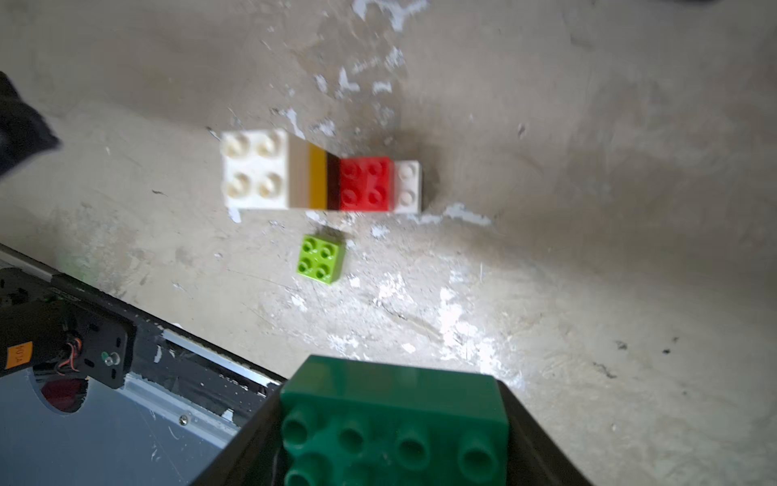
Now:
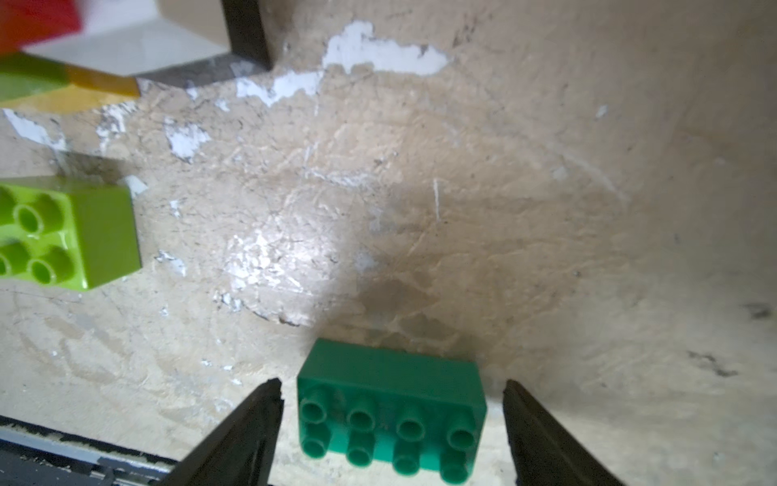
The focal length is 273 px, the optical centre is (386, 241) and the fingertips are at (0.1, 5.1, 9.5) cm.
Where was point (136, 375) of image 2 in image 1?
[312, 333]
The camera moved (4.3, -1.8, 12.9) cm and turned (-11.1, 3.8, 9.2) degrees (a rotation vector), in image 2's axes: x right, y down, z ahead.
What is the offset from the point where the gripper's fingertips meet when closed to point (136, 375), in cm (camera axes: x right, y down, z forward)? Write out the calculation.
In image 1: (312, 333)
Lens distortion: small
With the camera's turn undone = (312, 333) rotated by (11.1, -3.8, -9.2) degrees = (308, 290)
Disparity in x = 308 - 136 = 172 px
Pixels from centre = 308 - 386 = -78 px
Depth = (focal length * move right - pixels from centre * move ahead) / disparity = (273 * 4.3 - (-78) * 12.9) / 172 = (1173.9 - (-1006.2)) / 172 = 2180.1 / 172 = 12.7 cm
Right of the camera ≈ -11.7 cm
Down from the camera ≈ 5.8 cm
From the fingertips = (right, down, depth) - fingertips = (-11.7, 5.8, 12.7) - (0.1, 5.1, 9.5) = (-11.8, 0.7, 3.2) cm
Between the fingers? no
